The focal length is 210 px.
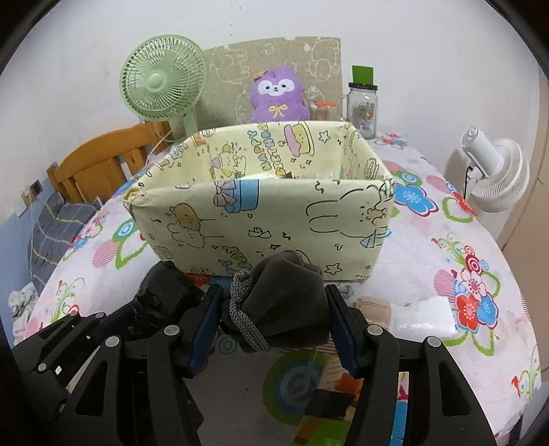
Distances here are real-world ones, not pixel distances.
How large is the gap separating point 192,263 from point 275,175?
154mm

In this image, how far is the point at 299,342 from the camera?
9.7cm

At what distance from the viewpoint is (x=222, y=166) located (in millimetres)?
268

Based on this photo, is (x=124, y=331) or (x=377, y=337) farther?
(x=124, y=331)

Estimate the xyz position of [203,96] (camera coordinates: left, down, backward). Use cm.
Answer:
(21.6, -43.1, -52.9)

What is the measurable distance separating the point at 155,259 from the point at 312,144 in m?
0.23

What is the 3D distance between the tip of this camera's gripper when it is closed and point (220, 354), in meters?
0.07

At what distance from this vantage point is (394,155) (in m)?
0.37

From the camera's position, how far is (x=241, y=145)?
24.5cm

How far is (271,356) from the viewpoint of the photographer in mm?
137

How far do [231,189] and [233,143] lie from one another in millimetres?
155

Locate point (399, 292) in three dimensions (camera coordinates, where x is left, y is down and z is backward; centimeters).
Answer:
(-11.3, 5.1, -15.9)

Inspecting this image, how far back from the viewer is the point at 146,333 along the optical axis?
0.342 ft

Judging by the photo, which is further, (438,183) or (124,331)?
(438,183)

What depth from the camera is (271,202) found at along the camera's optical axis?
12.2 cm

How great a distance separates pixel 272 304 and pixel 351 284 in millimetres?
106

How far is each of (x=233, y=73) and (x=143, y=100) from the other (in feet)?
0.93

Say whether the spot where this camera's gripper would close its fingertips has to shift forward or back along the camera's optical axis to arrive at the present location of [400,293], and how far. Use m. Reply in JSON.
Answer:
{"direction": "forward", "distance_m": 0.029}

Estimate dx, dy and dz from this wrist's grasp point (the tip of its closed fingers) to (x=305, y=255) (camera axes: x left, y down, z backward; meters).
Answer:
(-0.023, -0.022, -0.022)

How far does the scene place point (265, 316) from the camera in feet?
0.31

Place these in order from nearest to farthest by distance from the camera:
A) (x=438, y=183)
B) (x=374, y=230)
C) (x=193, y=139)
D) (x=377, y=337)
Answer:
(x=377, y=337) < (x=374, y=230) < (x=193, y=139) < (x=438, y=183)

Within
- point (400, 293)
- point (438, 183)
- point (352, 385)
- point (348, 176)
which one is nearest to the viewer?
point (352, 385)

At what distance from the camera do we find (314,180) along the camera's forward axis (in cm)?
11.3

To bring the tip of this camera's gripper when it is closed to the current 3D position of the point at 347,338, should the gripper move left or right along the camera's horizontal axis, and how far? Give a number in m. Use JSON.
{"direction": "right", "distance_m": 0.028}

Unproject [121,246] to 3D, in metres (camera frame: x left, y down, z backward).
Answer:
(0.216, 0.017, -0.247)

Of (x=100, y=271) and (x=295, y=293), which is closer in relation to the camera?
(x=295, y=293)

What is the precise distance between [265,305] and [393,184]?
0.10 metres
